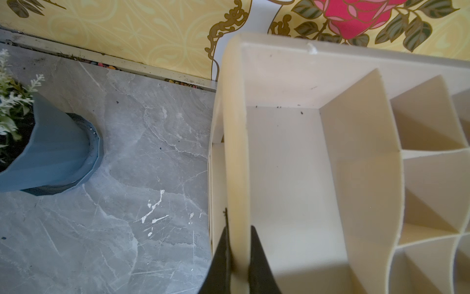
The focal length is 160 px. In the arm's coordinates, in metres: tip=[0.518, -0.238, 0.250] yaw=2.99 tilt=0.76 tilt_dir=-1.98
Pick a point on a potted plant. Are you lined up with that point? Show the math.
Potted plant: at (51, 144)
Going straight down, the gripper lands at: (236, 235)
Error right in the image: about -0.205 m
Error up in the image: about 0.077 m
Image right, in the arm's axes = (cos(yaw), sin(yaw)) = (cos(2.99), sin(2.99)) = (-0.989, 0.151)
Image up, in the arm's axes = (-sin(yaw), cos(yaw)) = (-0.151, -0.989)
Move = error right * image right + error up * image up = -0.205 * (-0.989, 0.151) + 0.077 * (-0.151, -0.989) = (0.191, -0.107) m
Target = tip + move = (0.518, -0.238) + (0.191, -0.107) = (0.709, -0.345) m
Length of the move = sqrt(0.191^2 + (-0.107)^2) = 0.219 m
Lined up (within 0.02 m)? 0.219 >= 0.02, so no
